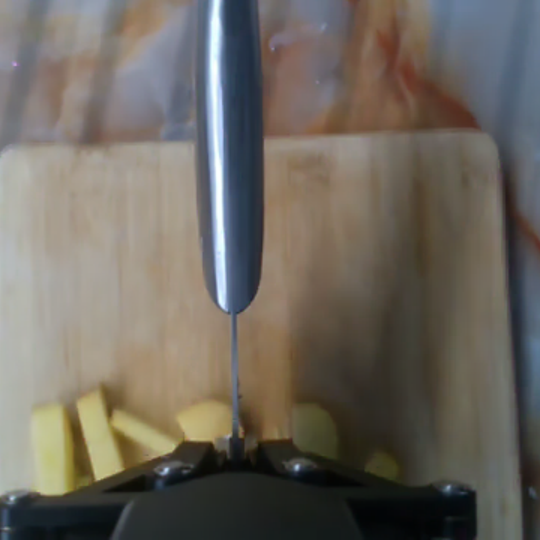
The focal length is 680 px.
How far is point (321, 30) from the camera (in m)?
0.340
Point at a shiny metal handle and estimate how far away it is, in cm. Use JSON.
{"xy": [230, 147], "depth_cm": 14.6}
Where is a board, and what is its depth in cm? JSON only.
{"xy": [375, 339], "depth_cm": 31.2}
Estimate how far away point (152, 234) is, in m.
0.316
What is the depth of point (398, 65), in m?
0.338
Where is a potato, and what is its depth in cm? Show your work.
Position in the image: (312, 425)
Edges: (293, 431), (336, 431)
Apparent size = 336 - 293 = 43 px
Physical size ~ 2.0 cm
Distance = focal length * physical size / apparent size = 680 * 2.0 / 43 = 31.6 cm
